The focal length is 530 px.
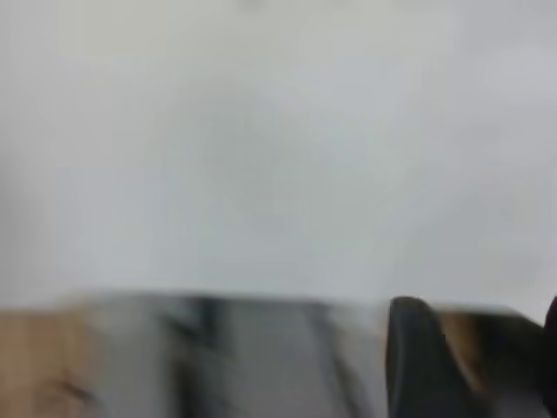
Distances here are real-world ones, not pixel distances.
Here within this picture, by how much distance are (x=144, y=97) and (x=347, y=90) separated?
98mm

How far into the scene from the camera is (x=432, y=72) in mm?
268

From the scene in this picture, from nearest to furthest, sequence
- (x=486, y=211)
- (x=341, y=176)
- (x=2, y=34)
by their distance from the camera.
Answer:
(x=2, y=34)
(x=341, y=176)
(x=486, y=211)

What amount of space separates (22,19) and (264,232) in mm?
173

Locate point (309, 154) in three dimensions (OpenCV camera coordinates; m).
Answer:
(0.014, -0.033, 0.291)

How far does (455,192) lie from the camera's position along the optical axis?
33.2cm

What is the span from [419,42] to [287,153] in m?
0.086

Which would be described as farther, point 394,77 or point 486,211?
point 486,211

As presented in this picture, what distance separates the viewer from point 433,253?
37.1 cm

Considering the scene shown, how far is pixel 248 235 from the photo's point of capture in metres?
0.329

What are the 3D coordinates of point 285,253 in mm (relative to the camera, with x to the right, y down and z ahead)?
(1, 25, 345)

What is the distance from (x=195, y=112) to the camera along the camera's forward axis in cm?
25.7

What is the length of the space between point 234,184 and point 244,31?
9.0cm

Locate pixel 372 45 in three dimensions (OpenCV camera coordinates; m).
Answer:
(0.041, -0.079, 0.250)

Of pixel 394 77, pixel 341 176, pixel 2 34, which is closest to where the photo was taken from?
pixel 2 34

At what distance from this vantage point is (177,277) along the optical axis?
1.130 feet

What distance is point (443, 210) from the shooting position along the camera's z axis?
34.1 centimetres

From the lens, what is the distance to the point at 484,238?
1.207 ft

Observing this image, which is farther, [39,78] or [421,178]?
[421,178]

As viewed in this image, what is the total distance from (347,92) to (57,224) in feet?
0.560

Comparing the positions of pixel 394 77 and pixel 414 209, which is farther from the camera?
pixel 414 209

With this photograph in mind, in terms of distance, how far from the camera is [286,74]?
0.252m

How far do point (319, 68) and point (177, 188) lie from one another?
0.329 feet
